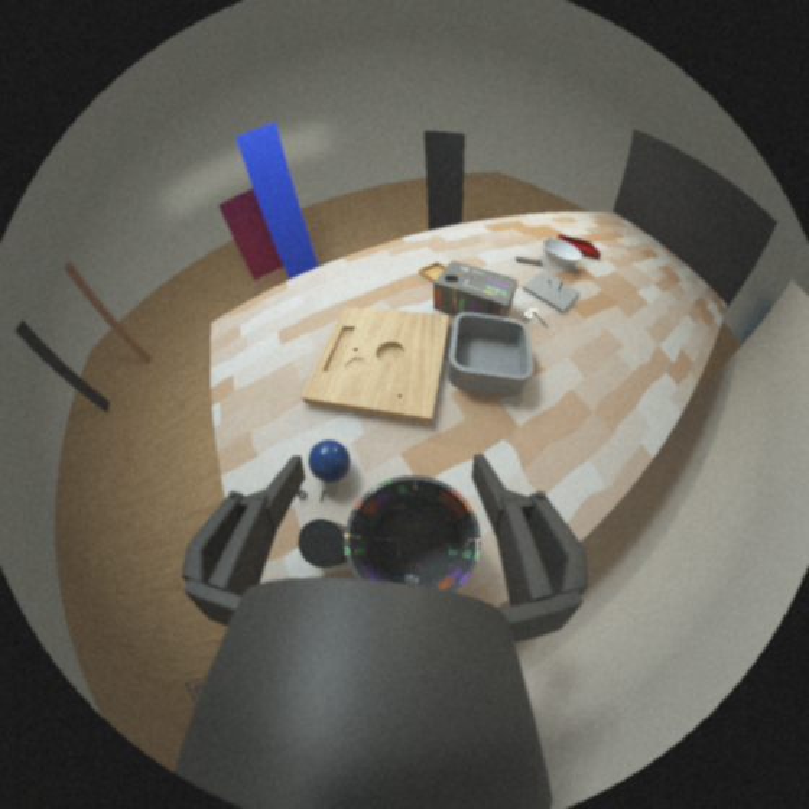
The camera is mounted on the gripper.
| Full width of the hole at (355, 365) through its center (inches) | 1.3 |
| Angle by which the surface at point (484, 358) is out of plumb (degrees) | 90 |
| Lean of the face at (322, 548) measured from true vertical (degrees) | 90 |
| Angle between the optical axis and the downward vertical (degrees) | 30 |
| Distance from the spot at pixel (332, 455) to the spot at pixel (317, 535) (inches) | 3.8 |
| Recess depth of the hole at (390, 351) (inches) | 0.5 |
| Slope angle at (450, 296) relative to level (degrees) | 90 |
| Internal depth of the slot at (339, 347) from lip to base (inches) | 0.4 |
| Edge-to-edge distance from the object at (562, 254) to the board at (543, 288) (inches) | 2.6 |
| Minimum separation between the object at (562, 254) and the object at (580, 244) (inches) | 1.3 |
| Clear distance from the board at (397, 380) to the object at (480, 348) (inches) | 0.4 |
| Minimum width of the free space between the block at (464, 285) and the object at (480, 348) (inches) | 0.4 |
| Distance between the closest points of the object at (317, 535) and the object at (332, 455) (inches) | 1.9 |
